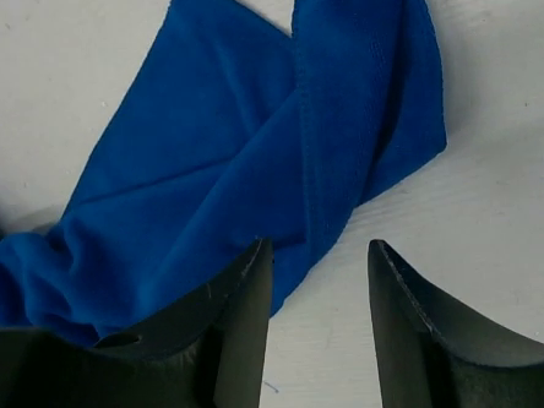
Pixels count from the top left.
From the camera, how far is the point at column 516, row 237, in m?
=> 0.210 m.
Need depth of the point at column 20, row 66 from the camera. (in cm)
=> 30.2 cm.
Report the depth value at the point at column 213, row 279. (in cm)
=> 10.9 cm.
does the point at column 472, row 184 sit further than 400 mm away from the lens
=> Nope.
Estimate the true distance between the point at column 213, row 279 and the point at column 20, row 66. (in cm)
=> 25.7 cm.
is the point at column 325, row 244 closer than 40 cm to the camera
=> Yep.
